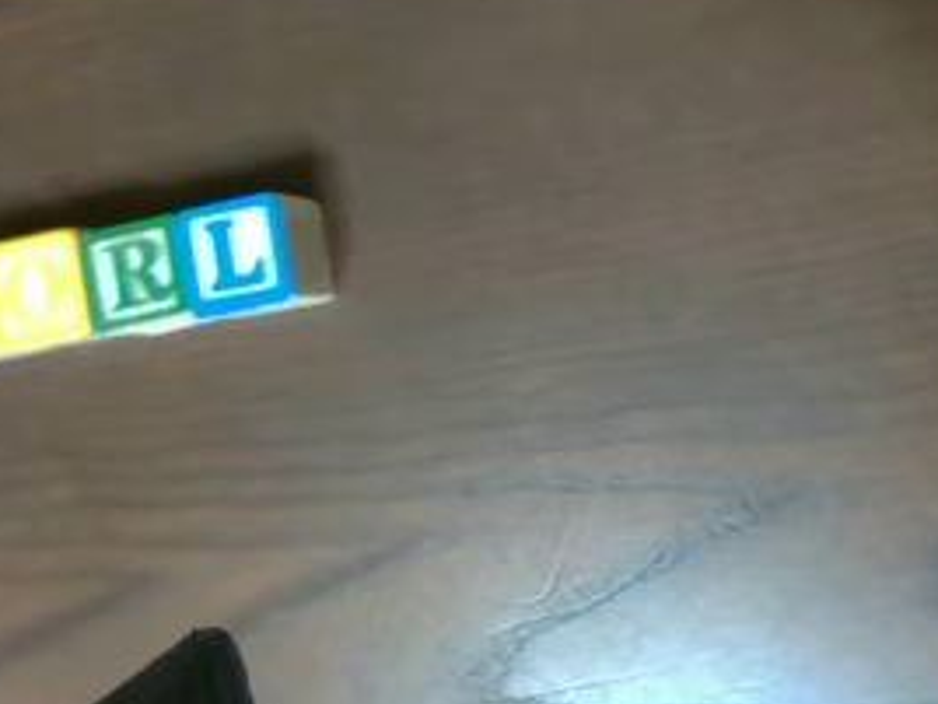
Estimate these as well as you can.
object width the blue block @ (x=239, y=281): 1.2 inches
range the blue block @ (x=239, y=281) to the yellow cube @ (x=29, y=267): 2.4 inches
